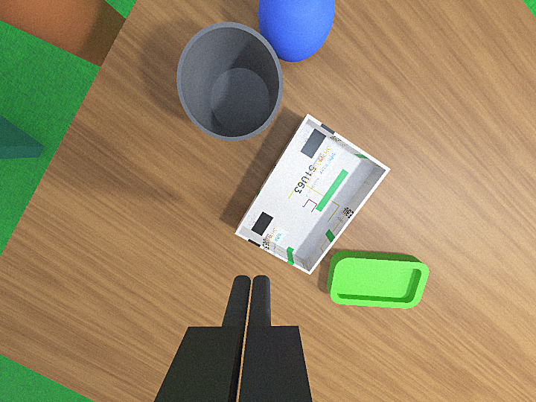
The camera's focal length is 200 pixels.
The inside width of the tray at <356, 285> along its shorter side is 2 inches.
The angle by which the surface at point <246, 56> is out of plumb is 9 deg.
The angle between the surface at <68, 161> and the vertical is 90 deg.
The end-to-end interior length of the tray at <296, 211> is 5 inches.
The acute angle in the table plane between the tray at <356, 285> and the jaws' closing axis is 4 deg.
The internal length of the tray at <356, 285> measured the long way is 4 inches.
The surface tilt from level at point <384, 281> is 0 deg.
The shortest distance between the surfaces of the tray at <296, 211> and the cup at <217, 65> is 1 inch.
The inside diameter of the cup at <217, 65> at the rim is 3 inches.
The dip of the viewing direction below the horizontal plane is 75 deg.
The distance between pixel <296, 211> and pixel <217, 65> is 6 inches.
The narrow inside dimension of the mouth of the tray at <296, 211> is 3 inches.
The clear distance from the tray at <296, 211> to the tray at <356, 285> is 1 inch.
